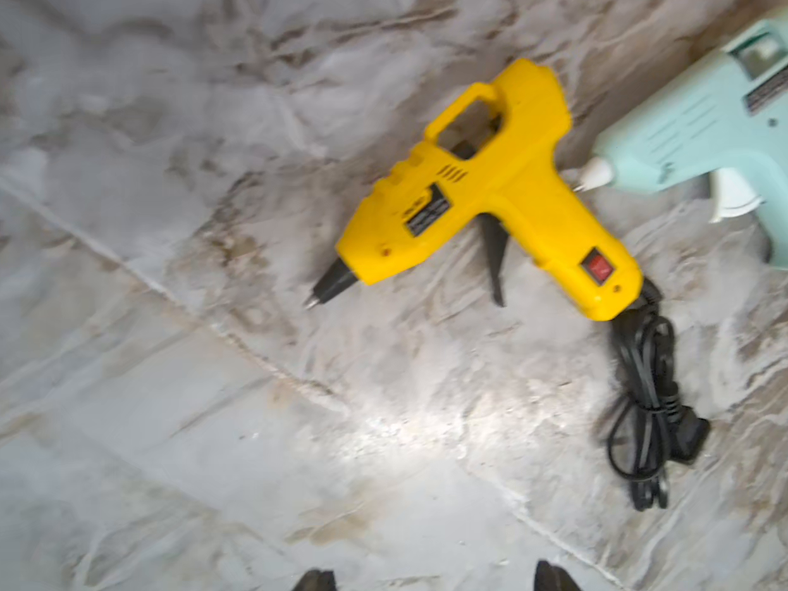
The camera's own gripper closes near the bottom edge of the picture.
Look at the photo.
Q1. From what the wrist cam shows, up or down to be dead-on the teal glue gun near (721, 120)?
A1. That's a move up.

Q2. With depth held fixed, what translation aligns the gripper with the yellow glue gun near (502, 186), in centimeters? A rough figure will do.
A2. 3 cm right and 6 cm up, then it's aligned.

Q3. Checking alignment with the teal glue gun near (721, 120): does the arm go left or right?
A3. Right, as far as I can tell.

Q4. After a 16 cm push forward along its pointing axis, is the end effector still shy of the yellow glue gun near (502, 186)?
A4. nope

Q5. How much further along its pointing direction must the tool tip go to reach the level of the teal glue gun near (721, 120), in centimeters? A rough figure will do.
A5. Something like 13 cm.

